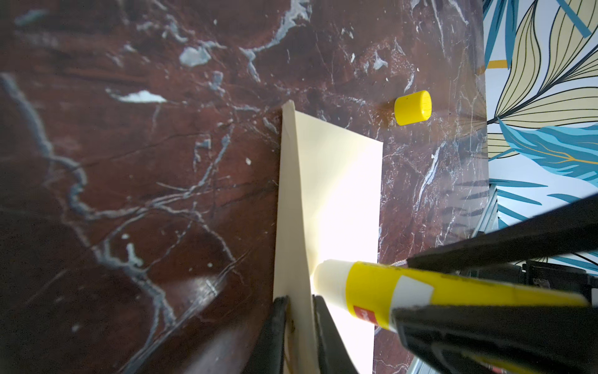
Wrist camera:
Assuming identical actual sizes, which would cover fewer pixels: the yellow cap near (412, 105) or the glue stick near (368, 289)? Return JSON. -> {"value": "the yellow cap"}
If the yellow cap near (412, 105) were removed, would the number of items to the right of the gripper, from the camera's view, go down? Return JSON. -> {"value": "yes"}
